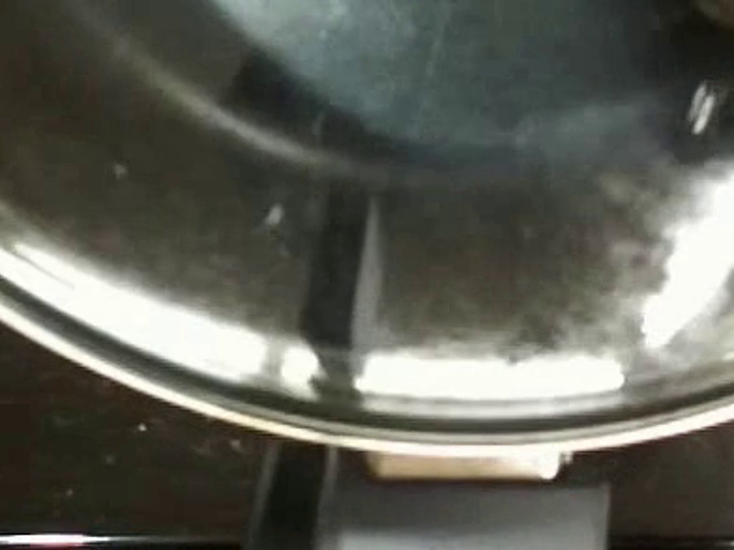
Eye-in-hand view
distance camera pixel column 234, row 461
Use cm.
28.0 cm
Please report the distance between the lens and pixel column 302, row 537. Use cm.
13.3 cm
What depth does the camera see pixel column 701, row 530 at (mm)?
279 mm
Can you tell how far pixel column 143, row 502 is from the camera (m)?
0.284 m
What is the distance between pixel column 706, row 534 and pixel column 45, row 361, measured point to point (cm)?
13.8 cm
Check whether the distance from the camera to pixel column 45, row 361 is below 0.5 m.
Yes
